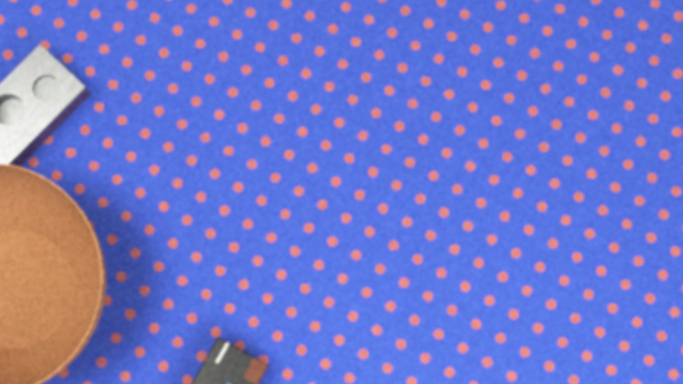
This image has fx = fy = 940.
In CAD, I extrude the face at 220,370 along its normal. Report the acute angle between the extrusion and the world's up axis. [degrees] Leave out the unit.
0

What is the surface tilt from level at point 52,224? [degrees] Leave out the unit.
51

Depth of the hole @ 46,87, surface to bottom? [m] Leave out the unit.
0.005

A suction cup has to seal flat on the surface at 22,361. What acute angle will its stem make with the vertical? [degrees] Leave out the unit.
50

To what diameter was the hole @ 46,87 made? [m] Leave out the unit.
0.018

